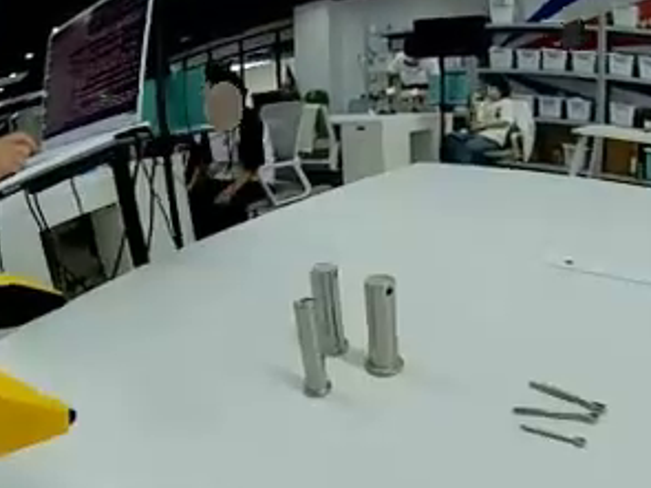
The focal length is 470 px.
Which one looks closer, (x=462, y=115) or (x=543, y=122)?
(x=462, y=115)

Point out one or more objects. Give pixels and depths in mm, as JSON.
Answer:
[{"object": "pins", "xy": [334, 332], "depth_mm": 332}]

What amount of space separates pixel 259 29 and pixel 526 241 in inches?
260.43

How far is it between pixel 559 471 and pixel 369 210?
1.857 feet

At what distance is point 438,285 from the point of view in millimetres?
434

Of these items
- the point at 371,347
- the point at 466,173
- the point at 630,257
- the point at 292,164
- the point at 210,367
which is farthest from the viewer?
the point at 292,164

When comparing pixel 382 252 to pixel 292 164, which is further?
pixel 292 164

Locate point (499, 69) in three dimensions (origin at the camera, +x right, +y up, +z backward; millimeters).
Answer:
(1942, 2113, -4965)

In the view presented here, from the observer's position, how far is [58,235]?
7.532 ft

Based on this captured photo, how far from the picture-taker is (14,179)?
463mm

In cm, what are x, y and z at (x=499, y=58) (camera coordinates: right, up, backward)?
(194.0, 225.3, -494.5)

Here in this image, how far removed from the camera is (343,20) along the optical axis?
20.140 ft

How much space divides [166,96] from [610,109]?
4443mm

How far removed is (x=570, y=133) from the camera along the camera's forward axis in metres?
4.548

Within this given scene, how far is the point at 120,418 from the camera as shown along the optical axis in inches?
11.01

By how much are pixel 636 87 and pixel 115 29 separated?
5054 millimetres

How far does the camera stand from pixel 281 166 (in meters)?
2.702

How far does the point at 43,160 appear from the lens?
1.742ft
